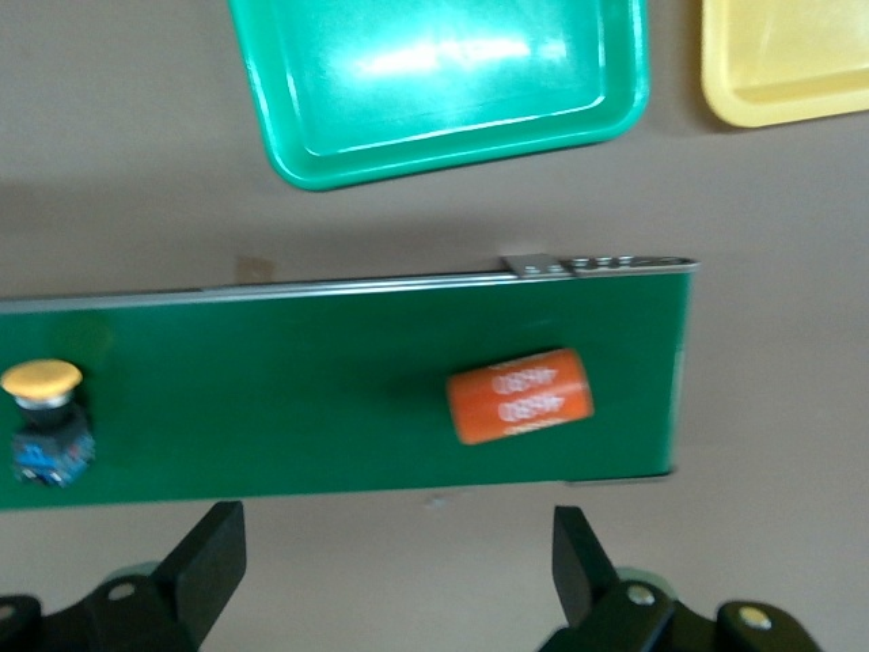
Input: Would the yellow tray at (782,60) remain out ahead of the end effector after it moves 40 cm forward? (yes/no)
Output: No
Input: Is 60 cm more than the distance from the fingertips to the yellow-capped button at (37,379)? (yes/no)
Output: Yes
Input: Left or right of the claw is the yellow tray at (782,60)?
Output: Right
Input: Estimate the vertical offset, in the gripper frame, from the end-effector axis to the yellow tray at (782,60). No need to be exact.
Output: Up 22 cm
